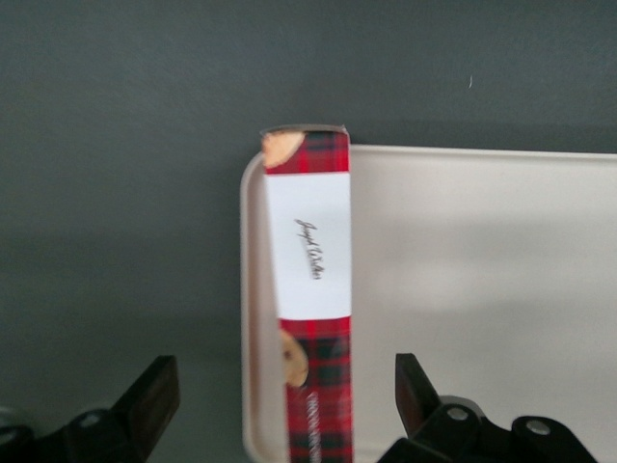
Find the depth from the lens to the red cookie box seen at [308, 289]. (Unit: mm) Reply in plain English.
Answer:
The estimated depth of the red cookie box seen at [308, 289] from the camera is 174 mm.
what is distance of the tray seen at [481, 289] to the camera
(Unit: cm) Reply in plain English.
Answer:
The camera is separated from the tray seen at [481, 289] by 25.5 cm.
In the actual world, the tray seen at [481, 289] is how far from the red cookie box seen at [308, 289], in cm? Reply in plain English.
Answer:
Taking depth into account, the tray seen at [481, 289] and the red cookie box seen at [308, 289] are 14.3 cm apart.
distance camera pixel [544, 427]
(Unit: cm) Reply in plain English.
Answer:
From where the picture was taken, pixel [544, 427] is about 9.3 cm away.
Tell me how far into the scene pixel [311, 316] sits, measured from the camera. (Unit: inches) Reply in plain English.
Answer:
The camera sees pixel [311, 316] at a depth of 7.0 in.
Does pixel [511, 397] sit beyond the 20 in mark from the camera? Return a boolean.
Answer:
false
